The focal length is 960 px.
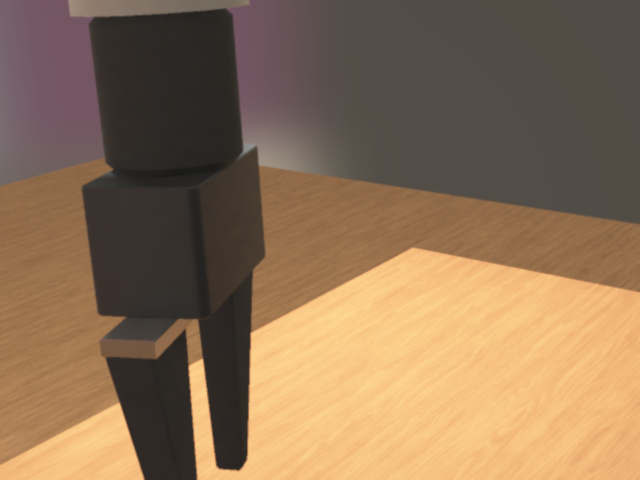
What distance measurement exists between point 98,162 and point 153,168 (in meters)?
6.01

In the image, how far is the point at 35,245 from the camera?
456.5 centimetres

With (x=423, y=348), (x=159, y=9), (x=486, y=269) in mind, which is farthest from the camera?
(x=486, y=269)

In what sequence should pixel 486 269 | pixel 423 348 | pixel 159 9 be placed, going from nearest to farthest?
pixel 159 9 < pixel 423 348 < pixel 486 269

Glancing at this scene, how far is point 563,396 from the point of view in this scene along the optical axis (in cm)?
113.5

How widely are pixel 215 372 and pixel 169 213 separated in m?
0.10

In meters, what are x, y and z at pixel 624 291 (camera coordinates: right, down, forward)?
(0.457, 0.077, 1.437)

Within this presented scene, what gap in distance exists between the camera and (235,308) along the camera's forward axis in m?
0.36

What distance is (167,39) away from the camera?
285mm

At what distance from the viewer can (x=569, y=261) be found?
4070 millimetres

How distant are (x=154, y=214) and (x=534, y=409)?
35.29 inches

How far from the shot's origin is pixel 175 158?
0.968 ft

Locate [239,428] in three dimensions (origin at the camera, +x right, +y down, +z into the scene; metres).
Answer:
(-0.031, 0.073, 0.370)

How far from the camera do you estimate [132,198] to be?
0.29 m

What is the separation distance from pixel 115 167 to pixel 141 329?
0.173 feet

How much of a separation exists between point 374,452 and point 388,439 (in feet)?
0.10

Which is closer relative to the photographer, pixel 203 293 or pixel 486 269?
pixel 203 293

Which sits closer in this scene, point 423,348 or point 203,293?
point 203,293

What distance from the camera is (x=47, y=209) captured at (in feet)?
16.88

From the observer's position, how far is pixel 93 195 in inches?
11.47

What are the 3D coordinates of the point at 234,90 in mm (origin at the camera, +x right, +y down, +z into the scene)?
(-27, -48, 306)

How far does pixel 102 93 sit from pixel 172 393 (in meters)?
0.10

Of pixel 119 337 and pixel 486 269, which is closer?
pixel 119 337
